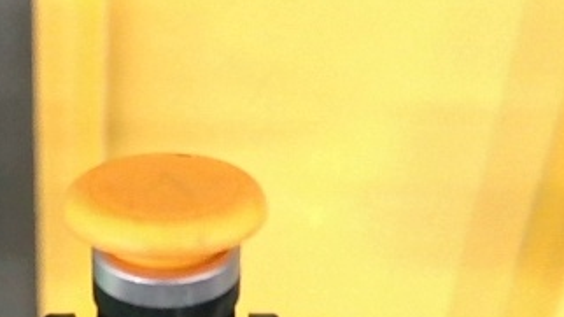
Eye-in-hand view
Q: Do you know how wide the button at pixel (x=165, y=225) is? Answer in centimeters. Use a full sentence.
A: The width across the button at pixel (x=165, y=225) works out to 3.9 centimeters.
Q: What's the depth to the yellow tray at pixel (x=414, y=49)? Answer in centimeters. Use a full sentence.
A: The depth of the yellow tray at pixel (x=414, y=49) is 30.8 centimeters.
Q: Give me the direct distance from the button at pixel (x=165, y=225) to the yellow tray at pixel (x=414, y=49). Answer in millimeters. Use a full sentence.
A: The Euclidean distance from the button at pixel (x=165, y=225) to the yellow tray at pixel (x=414, y=49) measures 221 millimeters.
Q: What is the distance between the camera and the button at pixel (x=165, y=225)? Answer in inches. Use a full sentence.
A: The button at pixel (x=165, y=225) lies at roughly 4.8 inches from the camera.
